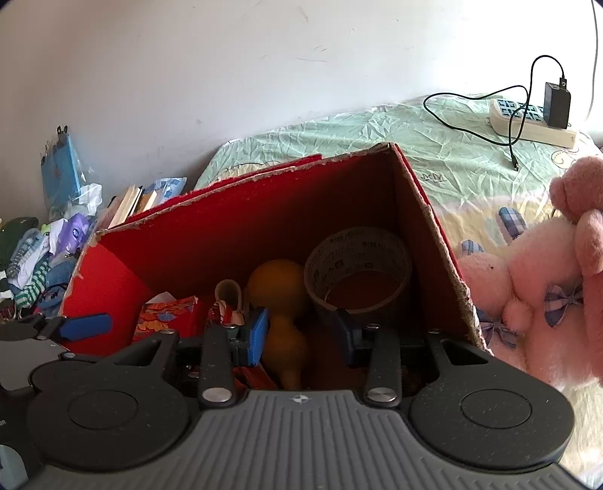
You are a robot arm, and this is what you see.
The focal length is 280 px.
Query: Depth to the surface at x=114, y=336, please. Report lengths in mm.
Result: 225
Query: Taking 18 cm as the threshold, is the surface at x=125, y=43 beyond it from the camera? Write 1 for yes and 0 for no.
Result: 1
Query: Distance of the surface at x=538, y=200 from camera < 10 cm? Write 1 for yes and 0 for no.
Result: 0
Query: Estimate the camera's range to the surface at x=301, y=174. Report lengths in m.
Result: 0.189
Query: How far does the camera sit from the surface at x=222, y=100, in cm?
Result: 50.9
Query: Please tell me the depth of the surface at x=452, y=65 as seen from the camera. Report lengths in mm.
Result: 397
